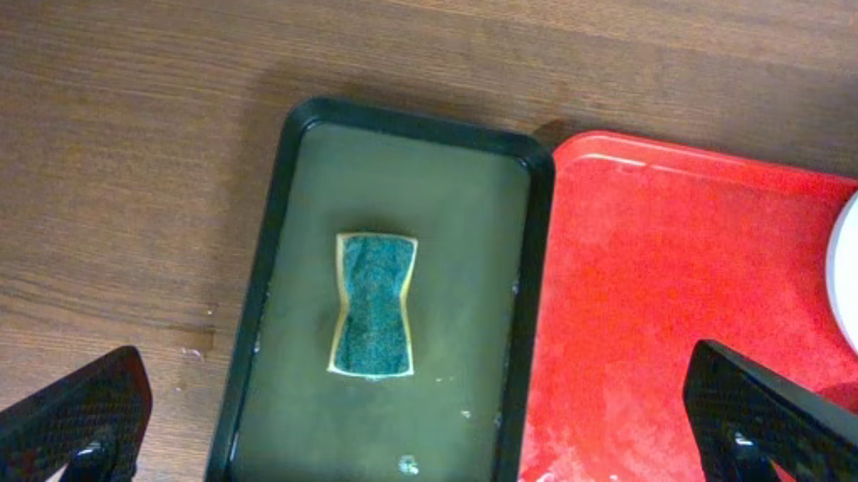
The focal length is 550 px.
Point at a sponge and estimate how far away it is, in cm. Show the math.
Position in the image: (376, 256)
Opposite edges: (369, 377), (375, 234)
Apparent size = sqrt((375 - 369)^2 + (377 - 234)^2) = 143 px
Physical size ≈ 9.1 cm
Distance = focal length * physical size / apparent size = 550 * 9.1 / 143 = 35.0 cm
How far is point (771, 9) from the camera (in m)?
0.467
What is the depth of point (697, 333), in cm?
39.9
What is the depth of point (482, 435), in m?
0.370
